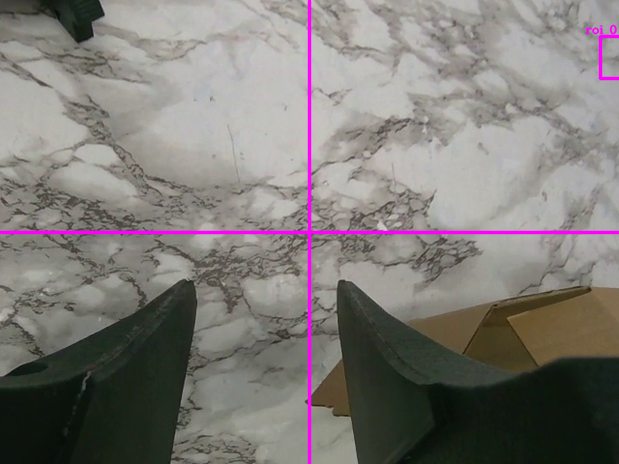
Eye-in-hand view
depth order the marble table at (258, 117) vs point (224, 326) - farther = The marble table at (258, 117).
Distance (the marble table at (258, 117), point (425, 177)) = 12.5 centimetres.
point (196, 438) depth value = 18.2 centimetres.
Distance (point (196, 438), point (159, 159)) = 13.0 centimetres.
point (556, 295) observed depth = 18.6 centimetres.
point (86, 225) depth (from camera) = 17.5 centimetres.
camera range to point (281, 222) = 22.6 centimetres.
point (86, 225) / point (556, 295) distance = 20.5 centimetres.
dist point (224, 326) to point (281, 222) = 6.2 centimetres.
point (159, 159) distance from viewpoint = 19.7 centimetres.
